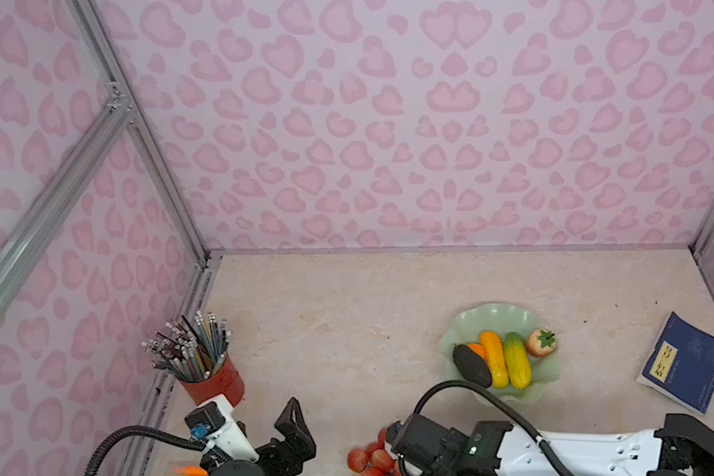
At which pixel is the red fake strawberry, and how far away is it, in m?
(541, 342), 0.964 m
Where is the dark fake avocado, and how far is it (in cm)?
(465, 359), 99.0 cm
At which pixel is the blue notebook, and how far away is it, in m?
(686, 361), 1.025 m
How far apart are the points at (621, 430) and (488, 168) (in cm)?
58.2
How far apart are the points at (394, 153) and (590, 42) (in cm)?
41.4
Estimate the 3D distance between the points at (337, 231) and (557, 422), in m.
0.651
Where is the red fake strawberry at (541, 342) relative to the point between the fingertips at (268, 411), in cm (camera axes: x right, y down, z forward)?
43.8, -7.7, 22.8
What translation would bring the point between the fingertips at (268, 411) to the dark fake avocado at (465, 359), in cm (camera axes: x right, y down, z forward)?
29.9, -4.3, 25.4
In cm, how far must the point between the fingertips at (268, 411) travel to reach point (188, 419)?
14.7
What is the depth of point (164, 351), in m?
0.834
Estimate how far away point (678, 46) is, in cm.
91.6
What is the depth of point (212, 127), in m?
1.020
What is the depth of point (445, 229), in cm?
123.5
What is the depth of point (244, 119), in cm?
101.4
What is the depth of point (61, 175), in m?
0.792
